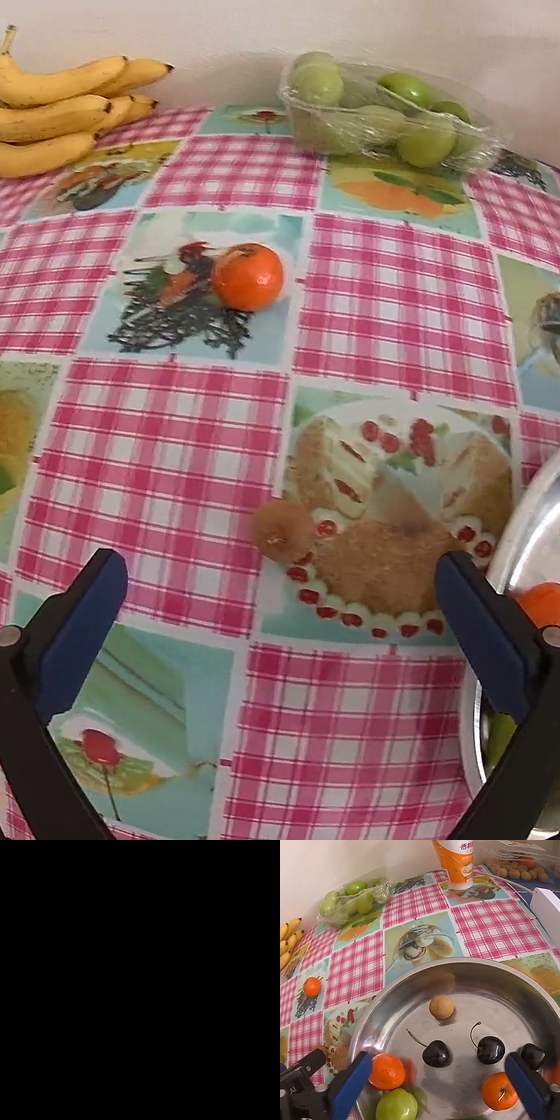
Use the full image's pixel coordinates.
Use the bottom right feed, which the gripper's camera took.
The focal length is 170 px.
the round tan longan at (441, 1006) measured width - 3 cm
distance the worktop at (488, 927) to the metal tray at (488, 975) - 10 cm
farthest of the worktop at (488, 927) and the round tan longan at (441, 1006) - the worktop
